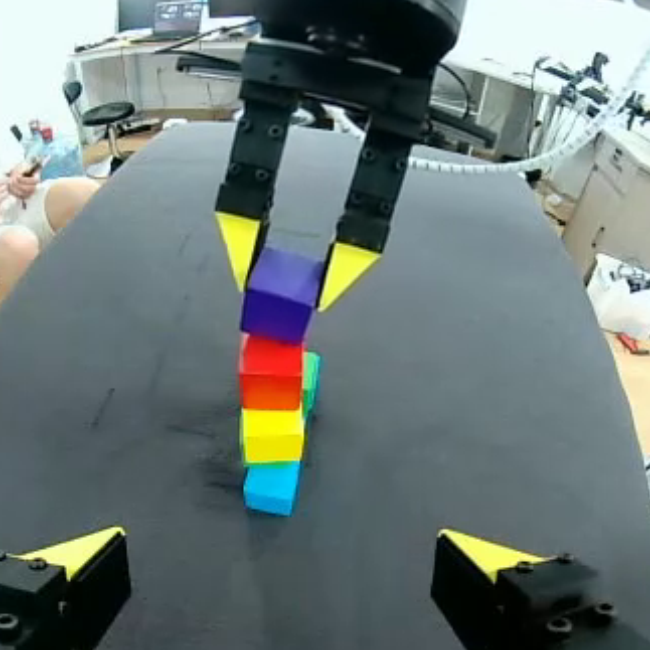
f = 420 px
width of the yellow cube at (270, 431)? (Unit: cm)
About 3.1 centimetres across.
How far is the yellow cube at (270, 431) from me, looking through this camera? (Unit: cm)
The camera is 21.4 centimetres from the yellow cube at (270, 431).
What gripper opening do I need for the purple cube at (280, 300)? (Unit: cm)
About 3.1 centimetres across.
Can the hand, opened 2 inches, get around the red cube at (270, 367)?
yes
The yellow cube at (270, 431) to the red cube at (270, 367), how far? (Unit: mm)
About 35 millimetres, straight-line.
